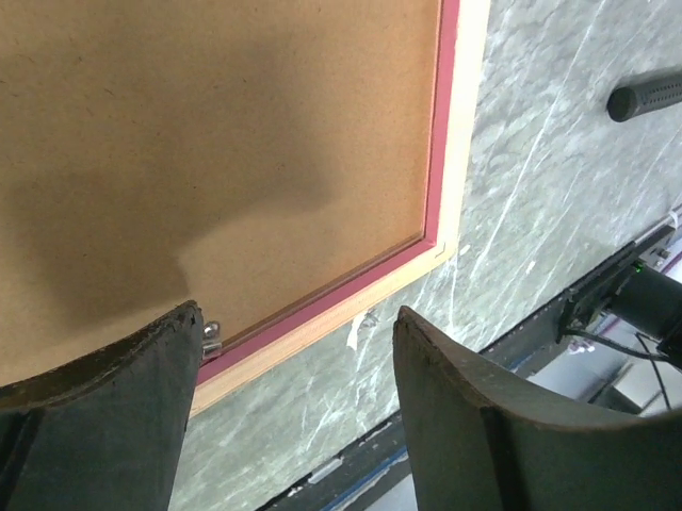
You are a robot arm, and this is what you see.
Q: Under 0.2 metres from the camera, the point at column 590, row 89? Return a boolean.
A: False
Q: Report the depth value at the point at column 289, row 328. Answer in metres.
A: 0.188
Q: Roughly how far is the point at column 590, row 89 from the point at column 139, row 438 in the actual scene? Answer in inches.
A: 11.7
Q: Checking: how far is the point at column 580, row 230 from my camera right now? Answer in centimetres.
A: 38.8
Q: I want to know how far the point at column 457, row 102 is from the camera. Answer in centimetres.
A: 17.7
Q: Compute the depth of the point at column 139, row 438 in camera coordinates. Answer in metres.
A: 0.093
